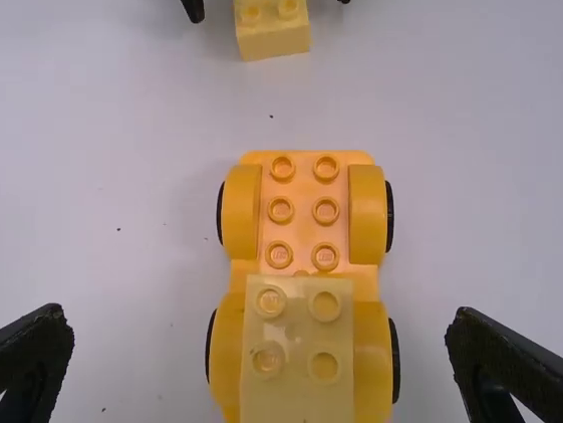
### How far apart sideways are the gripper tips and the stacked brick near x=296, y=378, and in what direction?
0.011 m to the right

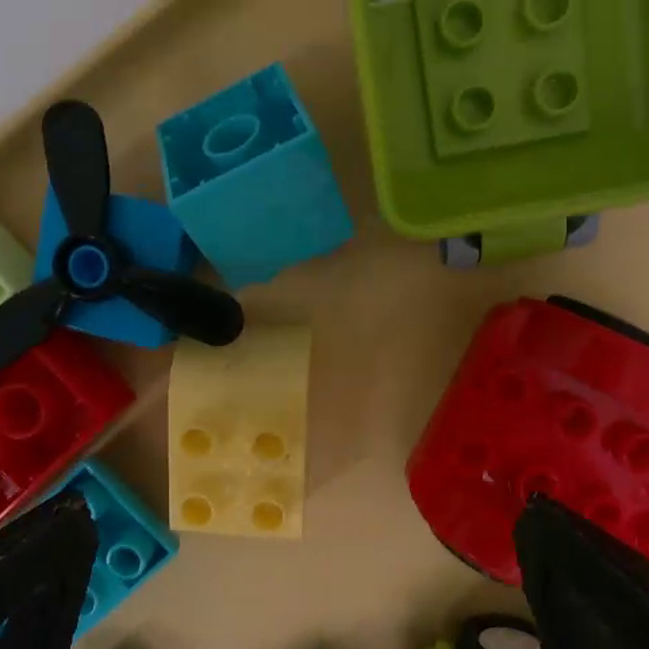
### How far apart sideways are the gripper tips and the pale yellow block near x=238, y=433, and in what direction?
0.014 m to the left

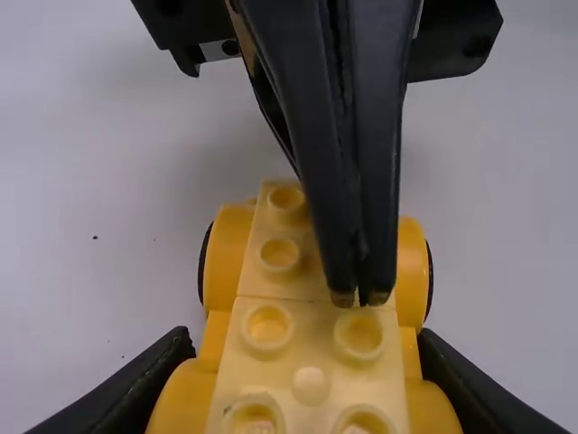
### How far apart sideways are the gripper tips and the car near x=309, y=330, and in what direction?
0.002 m to the right

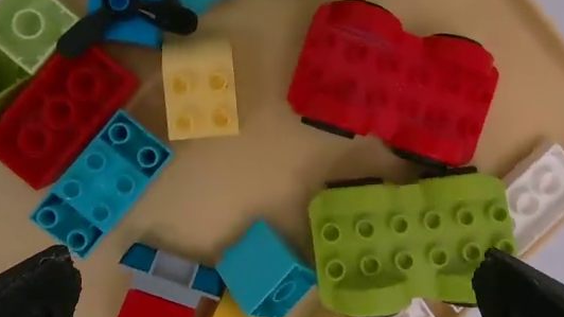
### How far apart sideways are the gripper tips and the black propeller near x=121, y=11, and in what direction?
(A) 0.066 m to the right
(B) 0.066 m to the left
(B) 0.066 m to the left

